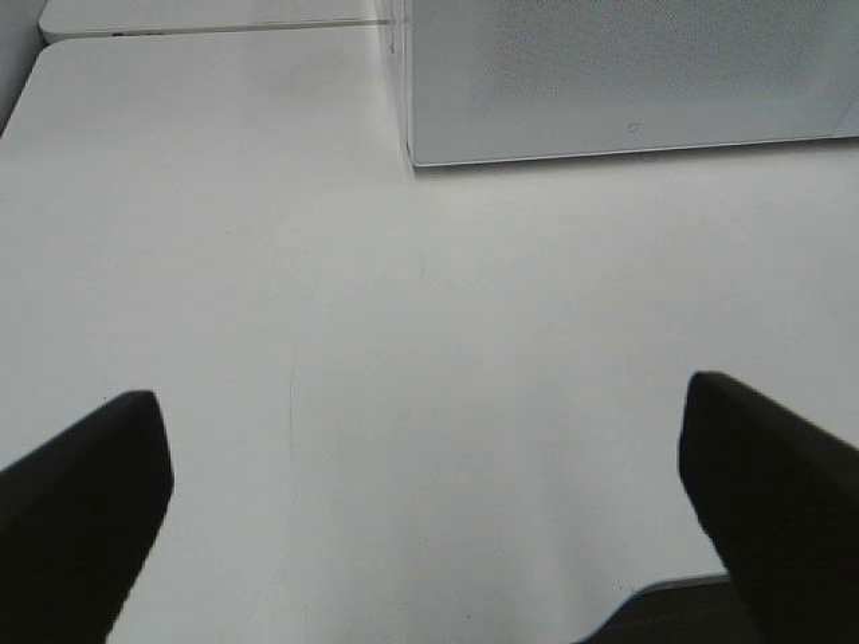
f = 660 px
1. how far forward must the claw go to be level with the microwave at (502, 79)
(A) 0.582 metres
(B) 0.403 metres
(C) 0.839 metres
(B)
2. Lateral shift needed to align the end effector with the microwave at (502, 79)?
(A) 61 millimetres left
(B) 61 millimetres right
(B)
